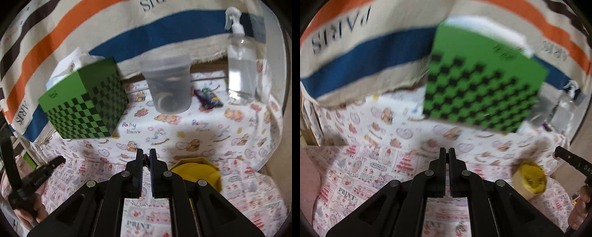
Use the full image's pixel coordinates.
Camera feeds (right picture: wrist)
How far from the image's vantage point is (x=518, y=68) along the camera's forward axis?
113 millimetres

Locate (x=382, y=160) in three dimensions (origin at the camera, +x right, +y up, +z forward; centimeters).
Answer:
(-14.8, -9.2, 22.4)

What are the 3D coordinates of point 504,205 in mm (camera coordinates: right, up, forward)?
(33, -48, 44)

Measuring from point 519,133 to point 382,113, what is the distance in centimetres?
28.6

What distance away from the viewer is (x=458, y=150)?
9.42 inches

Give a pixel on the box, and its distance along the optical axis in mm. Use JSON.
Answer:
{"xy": [531, 177], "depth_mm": 231}

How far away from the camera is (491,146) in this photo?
22.9 centimetres

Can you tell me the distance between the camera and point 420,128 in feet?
0.675

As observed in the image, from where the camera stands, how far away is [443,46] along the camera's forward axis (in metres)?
0.106

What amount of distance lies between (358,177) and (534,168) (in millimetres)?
474

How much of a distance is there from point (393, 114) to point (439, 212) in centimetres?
20.3

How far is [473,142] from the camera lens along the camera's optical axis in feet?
0.733

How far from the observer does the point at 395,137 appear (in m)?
0.221

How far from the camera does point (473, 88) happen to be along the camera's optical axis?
0.444 ft

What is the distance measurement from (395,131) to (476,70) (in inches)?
7.31

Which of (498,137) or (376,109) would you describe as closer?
(376,109)

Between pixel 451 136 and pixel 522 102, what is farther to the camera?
pixel 451 136

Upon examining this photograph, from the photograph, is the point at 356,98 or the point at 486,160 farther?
the point at 486,160
